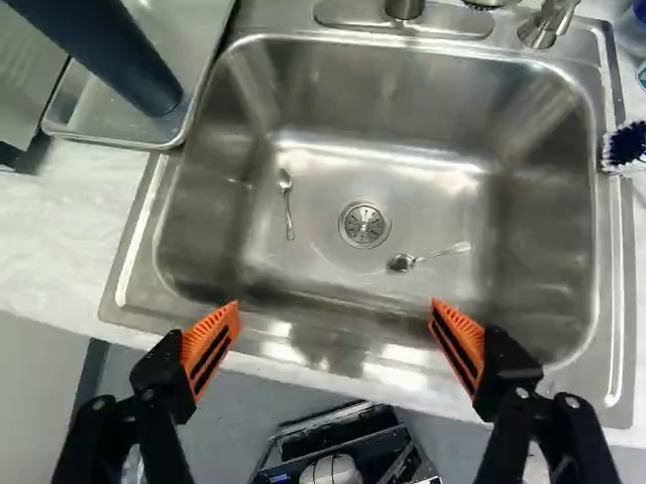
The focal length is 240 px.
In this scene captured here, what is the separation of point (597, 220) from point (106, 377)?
1.833 meters

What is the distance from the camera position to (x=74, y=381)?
1.133m

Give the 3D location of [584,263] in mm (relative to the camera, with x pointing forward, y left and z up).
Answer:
(280, -300, -15)

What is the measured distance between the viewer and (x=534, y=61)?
32.7 centimetres

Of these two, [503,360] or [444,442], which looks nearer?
[503,360]

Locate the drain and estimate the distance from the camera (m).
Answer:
(363, 225), 0.525 m

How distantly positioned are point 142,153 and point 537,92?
58.3 cm

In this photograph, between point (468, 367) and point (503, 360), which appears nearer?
point (503, 360)

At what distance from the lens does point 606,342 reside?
255 millimetres

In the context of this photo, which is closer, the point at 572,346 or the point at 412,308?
the point at 572,346

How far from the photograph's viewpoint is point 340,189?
0.538m

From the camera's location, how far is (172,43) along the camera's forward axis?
375 mm

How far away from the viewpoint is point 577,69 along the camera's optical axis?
1.050 ft

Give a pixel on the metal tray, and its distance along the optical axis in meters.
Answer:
(96,106), 0.360 meters

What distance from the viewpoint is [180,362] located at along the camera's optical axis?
0.378 ft

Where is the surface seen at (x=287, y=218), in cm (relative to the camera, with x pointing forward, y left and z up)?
(53.4, 9.9, 7.2)

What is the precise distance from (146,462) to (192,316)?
242 mm

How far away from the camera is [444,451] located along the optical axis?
39.50 inches

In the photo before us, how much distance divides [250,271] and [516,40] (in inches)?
22.92
